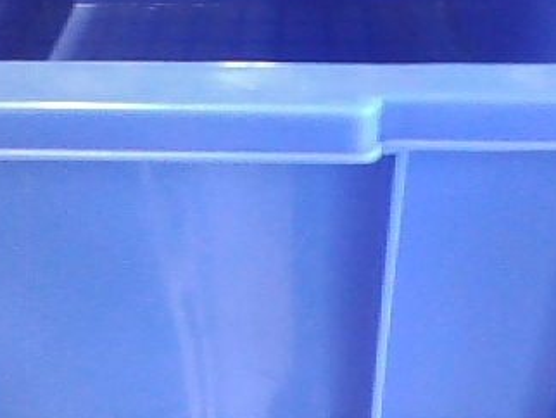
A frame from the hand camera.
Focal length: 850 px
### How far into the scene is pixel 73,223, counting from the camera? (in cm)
24.2 centimeters.

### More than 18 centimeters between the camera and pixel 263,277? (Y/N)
Y.

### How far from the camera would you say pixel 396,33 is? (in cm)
62.3 centimeters.

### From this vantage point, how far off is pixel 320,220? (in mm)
242 millimeters.

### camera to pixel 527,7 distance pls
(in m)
0.446 meters.

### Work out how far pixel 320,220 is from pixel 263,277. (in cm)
2.7 centimeters.

